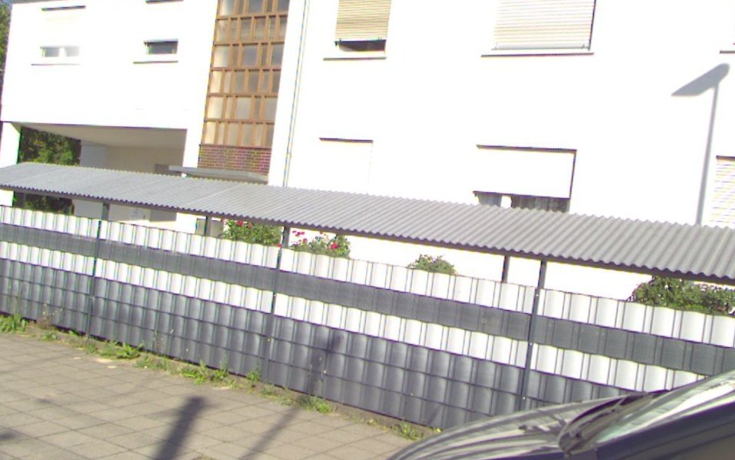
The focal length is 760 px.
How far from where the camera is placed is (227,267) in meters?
7.42

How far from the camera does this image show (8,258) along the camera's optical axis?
9.29 meters

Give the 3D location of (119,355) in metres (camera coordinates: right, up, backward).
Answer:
(-2.51, -1.23, -7.83)

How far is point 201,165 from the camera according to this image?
15.9 metres

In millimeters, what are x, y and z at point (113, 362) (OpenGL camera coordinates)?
(-2559, -1297, -7778)

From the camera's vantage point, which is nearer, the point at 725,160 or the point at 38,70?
the point at 725,160

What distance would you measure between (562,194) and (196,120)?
797 centimetres

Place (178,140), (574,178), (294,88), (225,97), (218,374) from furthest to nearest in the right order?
(178,140) > (225,97) > (294,88) > (574,178) > (218,374)

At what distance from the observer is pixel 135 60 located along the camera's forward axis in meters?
17.4

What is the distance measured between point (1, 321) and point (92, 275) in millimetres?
1712

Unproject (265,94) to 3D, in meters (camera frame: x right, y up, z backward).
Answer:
(-1.99, 2.53, -15.21)

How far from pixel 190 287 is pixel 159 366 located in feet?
2.67

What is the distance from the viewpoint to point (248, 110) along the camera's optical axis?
16.8m

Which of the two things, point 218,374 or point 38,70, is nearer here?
point 218,374

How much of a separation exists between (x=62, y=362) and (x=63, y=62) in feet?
43.3

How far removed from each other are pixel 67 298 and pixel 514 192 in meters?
6.83

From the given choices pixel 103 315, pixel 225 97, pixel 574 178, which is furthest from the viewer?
pixel 225 97

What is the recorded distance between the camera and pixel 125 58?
57.5 ft

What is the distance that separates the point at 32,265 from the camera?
901cm

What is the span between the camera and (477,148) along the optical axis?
1258 centimetres

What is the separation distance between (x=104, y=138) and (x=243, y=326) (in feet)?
47.2

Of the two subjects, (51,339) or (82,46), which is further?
(82,46)

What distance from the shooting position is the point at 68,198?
8733 mm
